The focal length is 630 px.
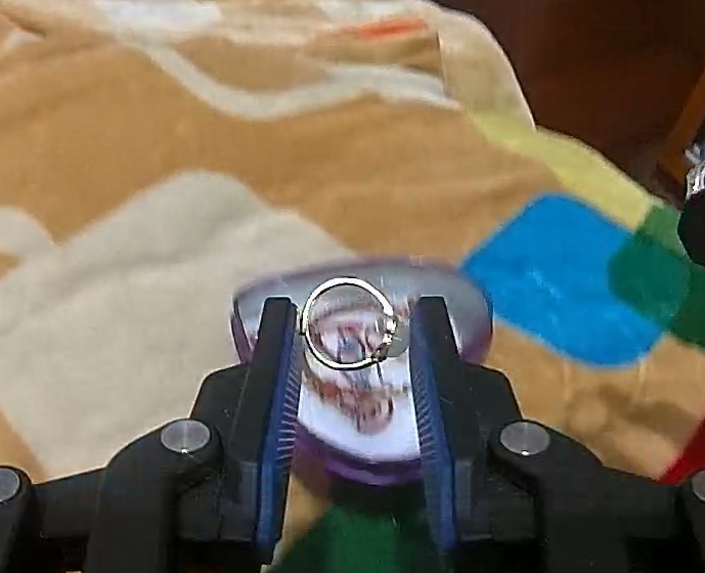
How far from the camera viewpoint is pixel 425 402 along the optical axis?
0.321 ft

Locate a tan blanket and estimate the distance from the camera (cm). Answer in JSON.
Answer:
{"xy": [113, 136], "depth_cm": 29.2}

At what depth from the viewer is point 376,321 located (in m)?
0.251

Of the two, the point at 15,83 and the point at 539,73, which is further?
the point at 539,73

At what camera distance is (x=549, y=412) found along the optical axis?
9.76 inches

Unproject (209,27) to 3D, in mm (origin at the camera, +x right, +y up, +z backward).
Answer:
(-129, 226, -513)

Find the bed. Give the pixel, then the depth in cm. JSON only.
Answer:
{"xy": [49, 136], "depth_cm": 28.1}

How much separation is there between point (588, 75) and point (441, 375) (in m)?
1.631

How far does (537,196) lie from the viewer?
0.334 meters

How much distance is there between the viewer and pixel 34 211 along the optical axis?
266mm

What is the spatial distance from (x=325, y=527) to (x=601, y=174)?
27.2 cm

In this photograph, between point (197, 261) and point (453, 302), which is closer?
point (453, 302)

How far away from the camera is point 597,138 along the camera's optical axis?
1.345 m

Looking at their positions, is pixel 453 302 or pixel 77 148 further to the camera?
pixel 77 148

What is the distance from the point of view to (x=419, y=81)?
0.454m

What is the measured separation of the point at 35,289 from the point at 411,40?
0.367 metres

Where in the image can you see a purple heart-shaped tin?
[465,319]

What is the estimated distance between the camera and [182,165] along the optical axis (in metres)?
0.298

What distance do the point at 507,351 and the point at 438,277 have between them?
0.048 metres

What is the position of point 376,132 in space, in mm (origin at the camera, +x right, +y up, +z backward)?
(13, 87, -350)
